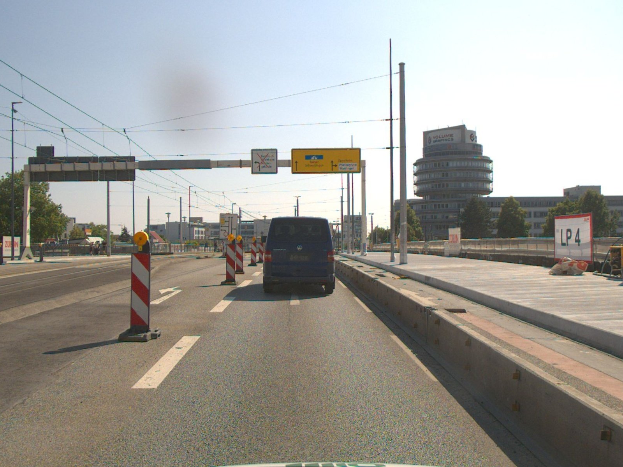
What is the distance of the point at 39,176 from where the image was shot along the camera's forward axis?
2109 inches

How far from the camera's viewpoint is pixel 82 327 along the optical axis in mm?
9998

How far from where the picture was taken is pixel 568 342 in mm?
9537

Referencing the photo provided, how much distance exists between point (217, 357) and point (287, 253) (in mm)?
7609

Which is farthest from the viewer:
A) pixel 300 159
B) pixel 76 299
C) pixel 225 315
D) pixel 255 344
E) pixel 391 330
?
pixel 300 159

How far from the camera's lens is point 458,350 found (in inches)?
283

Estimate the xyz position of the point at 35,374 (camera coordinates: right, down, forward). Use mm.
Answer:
(-2953, 1442, 6693)

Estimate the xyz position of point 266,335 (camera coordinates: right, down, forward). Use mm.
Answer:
(-679, 1467, 9467)

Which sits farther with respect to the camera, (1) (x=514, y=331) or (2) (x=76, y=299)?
(2) (x=76, y=299)

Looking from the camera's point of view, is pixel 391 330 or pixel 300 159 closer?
pixel 391 330

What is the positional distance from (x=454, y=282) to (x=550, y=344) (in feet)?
28.4

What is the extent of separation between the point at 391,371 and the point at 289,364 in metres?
1.28

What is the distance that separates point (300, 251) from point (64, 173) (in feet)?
143

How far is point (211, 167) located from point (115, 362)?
46.5 meters

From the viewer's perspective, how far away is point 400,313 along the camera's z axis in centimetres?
1091

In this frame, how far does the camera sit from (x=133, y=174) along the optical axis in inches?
2113

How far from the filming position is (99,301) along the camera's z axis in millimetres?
13806

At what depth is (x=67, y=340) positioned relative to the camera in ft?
29.4

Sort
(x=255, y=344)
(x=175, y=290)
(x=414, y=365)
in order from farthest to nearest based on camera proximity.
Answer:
1. (x=175, y=290)
2. (x=255, y=344)
3. (x=414, y=365)

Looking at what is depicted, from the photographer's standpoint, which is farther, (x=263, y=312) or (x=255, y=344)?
(x=263, y=312)

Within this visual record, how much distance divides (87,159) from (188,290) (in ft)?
133

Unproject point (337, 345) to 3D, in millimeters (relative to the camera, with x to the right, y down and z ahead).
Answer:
(346, 1464, 8603)

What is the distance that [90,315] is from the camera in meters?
11.4
